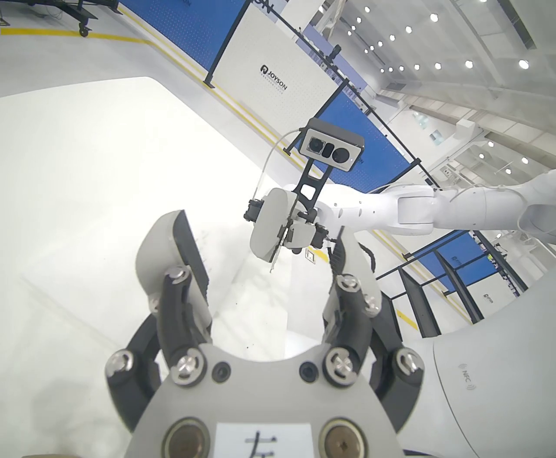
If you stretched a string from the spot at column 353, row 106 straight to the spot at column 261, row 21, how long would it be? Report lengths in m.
The distance is about 1.68 m.
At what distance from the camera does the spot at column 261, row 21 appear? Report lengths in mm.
I'd say 2598 mm.
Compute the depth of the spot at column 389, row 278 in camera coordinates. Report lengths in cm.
Somewhere near 304 cm.
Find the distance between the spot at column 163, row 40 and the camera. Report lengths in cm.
Roughly 293 cm.
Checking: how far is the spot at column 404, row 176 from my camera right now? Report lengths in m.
Approximately 3.28 m.
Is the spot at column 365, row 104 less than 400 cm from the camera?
Yes
